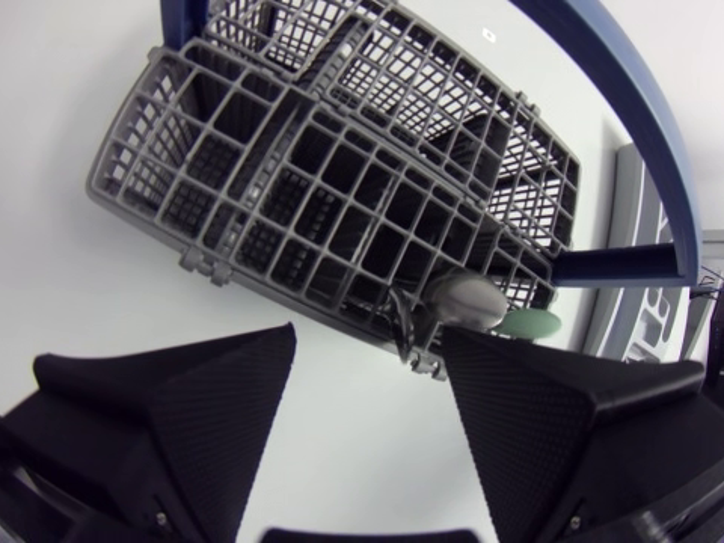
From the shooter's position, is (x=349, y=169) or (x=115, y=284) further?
(x=115, y=284)

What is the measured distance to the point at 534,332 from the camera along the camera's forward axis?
136 millimetres

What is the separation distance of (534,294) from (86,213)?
29.5 cm

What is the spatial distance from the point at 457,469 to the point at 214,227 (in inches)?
13.02

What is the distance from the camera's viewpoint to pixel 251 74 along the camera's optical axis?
0.360 ft

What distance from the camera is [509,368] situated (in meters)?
0.067

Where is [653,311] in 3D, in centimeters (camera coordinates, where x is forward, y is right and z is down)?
(37.3, 43.7, 7.1)

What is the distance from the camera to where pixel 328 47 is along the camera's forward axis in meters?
0.124

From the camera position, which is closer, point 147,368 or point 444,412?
point 147,368

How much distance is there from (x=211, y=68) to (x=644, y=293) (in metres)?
0.525

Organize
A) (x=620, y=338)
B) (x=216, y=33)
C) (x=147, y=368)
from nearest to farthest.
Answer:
1. (x=147, y=368)
2. (x=216, y=33)
3. (x=620, y=338)

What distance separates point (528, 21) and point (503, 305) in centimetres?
42.1

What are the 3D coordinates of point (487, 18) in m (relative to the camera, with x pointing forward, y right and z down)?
(0.295, 0.145, -0.289)

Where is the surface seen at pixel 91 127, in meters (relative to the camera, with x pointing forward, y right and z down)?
(0.178, -0.203, -0.102)

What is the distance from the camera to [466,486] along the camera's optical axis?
1.022ft

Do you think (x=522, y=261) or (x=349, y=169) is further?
(x=522, y=261)

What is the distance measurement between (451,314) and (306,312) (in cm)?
5.7

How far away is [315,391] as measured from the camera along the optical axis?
250mm

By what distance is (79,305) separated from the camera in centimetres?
18.4

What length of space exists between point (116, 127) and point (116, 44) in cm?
18.7

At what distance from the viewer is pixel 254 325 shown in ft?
0.761

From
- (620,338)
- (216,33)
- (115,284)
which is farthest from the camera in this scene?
(620,338)

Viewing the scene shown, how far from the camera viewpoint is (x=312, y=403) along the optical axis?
9.81 inches
